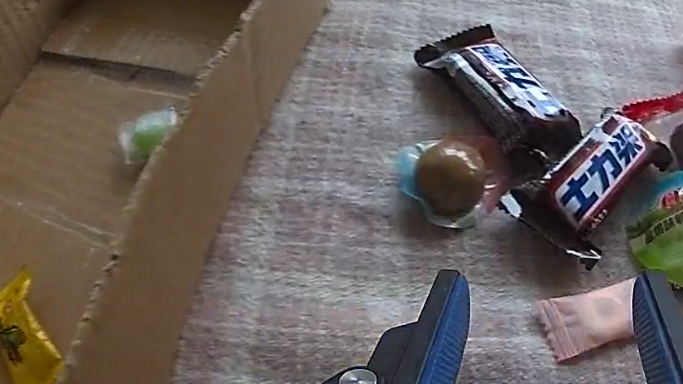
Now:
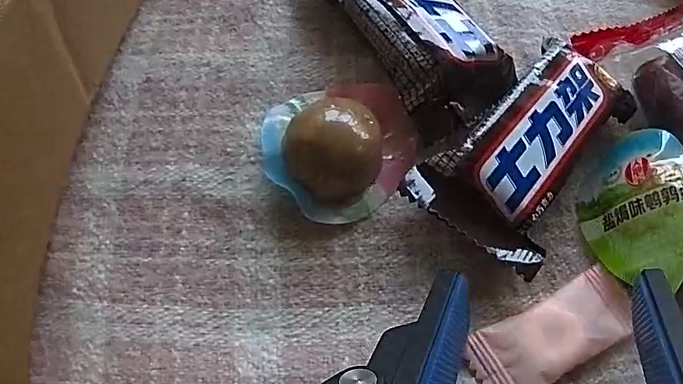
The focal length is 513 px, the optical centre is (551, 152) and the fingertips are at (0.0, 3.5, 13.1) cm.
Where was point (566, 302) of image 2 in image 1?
[614, 292]
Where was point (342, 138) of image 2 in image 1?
[459, 167]
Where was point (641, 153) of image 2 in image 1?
[674, 187]
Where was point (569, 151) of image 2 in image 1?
[619, 183]
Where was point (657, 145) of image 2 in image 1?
out of view
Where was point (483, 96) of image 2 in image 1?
[557, 146]
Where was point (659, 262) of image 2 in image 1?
out of view
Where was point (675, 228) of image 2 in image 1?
out of view
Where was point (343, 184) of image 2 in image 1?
[459, 201]
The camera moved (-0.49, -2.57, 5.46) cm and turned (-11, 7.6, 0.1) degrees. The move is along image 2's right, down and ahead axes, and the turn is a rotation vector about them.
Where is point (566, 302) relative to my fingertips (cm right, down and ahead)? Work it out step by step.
Match in image 1: (614, 292)
Lens distortion: small
Corrected for the turn = (614, 292) rotated by (11, -7.6, -0.1) degrees = (545, 189)
Disparity in y = 189 - 302 = -113 px
Pixels from centre = 189 - 152 = 37 px
Depth = (focal length * move down - pixels from centre * move ahead) / disparity = (513 * (-2.57) - 37 * 5.46) / (-113) = (-1318.41 - 202.02) / (-113) = -1520.43 / (-113) = 13.5 cm
Right of the camera: about 0.4 cm
Down from the camera: about 4.1 cm
From the fingertips = (right, down, depth) - fingertips = (0.4, 4.1, 13.5) - (0.0, 3.5, 13.1) = (0.4, 0.6, 0.4) cm
Would the fingertips close on that exact spot? yes
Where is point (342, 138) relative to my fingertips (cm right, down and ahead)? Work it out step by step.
Match in image 1: (459, 167)
Lens distortion: small
Corrected for the turn = (459, 167) rotated by (11, -7.6, -0.1) degrees = (385, 67)
Disparity in y = 67 - 138 = -71 px
Pixels from centre = 67 - 152 = -85 px
Depth = (focal length * move down - pixels from centre * move ahead) / disparity = (513 * (-2.57) - (-85) * 5.46) / (-71) = (-1318.41 - (-464.1)) / (-71) = -854.31 / (-71) = 12.0 cm
Right of the camera: about -5.2 cm
Down from the camera: about -0.3 cm
From the fingertips = (right, down, depth) - fingertips = (-5.2, -0.3, 12.0) - (0.0, 3.5, 13.1) = (-5.2, -3.8, -1.1) cm
Would the fingertips close on that exact spot? no
